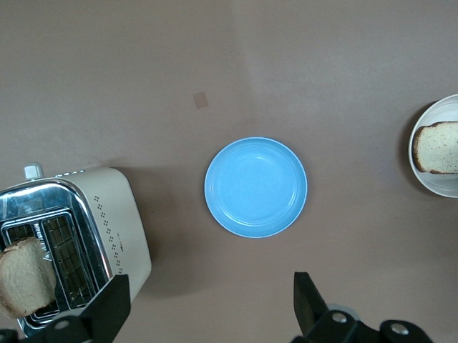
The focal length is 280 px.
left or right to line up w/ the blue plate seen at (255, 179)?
right
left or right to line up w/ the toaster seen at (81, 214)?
left
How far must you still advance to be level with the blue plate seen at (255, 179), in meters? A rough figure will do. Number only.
0.39
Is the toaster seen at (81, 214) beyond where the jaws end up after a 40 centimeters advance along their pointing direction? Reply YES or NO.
NO
